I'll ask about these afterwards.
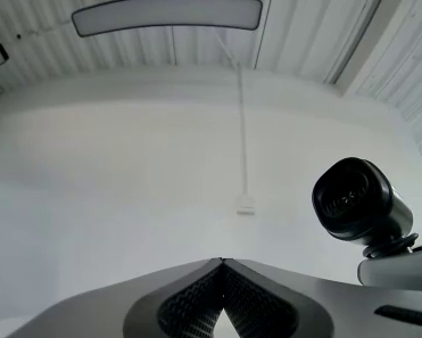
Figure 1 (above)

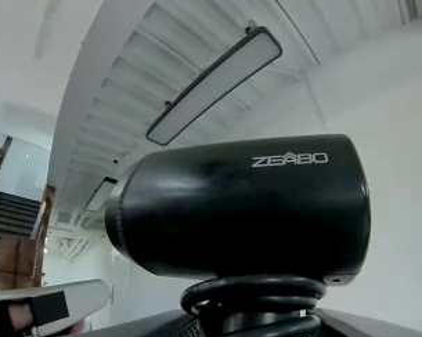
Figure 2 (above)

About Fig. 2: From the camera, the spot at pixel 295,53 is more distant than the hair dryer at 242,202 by 1.310 m.
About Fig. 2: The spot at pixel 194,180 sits 0.095 m from the camera.
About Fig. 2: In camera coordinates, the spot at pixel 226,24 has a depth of 1.274 m.
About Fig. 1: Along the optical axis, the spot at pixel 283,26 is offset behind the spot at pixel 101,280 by 0.371 m.
